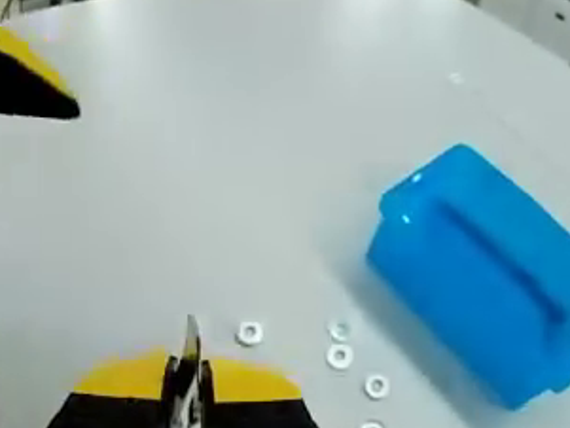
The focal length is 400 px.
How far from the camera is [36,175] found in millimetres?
259

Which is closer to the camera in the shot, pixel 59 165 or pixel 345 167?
pixel 59 165

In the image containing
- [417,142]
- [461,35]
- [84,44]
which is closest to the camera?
[417,142]

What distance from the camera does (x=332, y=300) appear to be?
0.242 meters

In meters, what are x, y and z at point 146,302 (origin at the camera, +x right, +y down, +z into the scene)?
(-0.076, 0.052, 0.215)

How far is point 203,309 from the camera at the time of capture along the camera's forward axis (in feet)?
0.723

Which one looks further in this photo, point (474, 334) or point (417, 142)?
point (417, 142)

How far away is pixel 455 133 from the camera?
402 millimetres

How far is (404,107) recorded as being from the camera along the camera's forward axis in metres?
0.420

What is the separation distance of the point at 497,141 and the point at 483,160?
16.6cm

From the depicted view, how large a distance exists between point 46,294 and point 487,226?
12.26 inches

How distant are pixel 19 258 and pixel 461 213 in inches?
12.62

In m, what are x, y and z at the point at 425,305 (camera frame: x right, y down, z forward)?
(0.089, 0.058, 0.236)

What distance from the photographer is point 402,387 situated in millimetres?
209

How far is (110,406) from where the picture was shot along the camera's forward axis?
70 mm

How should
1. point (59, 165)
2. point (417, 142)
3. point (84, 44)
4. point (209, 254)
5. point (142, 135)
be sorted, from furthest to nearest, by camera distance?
point (84, 44) → point (417, 142) → point (142, 135) → point (59, 165) → point (209, 254)

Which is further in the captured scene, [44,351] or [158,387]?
[44,351]

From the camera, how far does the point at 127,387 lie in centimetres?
7.9

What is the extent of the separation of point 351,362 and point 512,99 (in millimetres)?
480

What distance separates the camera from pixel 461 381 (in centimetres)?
21.6

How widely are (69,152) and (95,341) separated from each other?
0.547 ft

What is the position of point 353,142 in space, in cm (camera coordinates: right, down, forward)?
(6.3, -6.2, 35.4)

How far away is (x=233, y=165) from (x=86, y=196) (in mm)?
114
